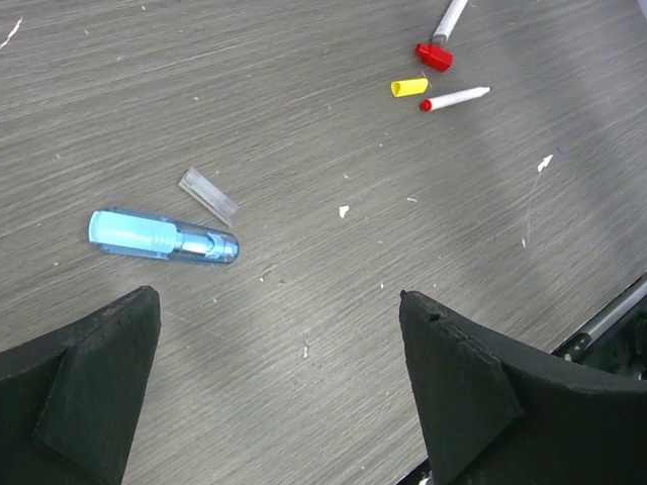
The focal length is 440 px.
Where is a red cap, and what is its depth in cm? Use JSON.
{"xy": [436, 58], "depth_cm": 37.1}
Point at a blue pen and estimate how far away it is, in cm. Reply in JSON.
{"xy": [129, 232], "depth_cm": 25.3}
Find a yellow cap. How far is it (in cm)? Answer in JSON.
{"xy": [409, 86], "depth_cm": 35.9}
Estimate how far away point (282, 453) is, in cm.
28.0
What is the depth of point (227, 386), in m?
0.274
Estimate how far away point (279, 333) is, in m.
0.292
